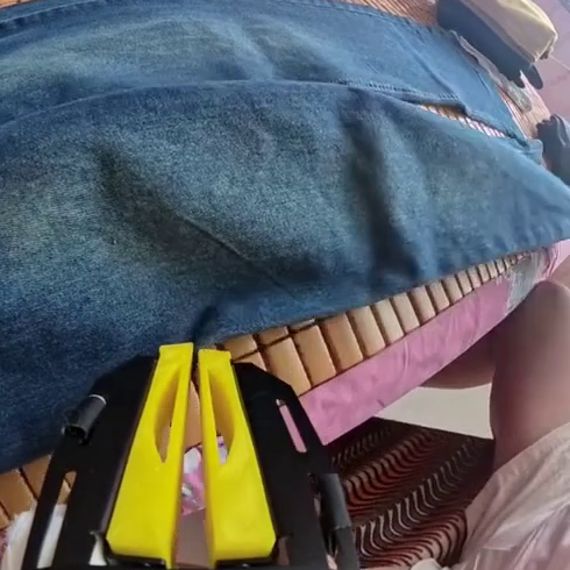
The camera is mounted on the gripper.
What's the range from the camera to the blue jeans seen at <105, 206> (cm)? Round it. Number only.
15
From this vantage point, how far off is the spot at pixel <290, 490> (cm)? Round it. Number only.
7
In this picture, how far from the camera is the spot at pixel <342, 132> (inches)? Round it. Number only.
9
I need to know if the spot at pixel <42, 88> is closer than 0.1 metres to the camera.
No
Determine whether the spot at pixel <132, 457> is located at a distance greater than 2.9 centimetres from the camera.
Yes
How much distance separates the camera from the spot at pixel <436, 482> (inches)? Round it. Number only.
13
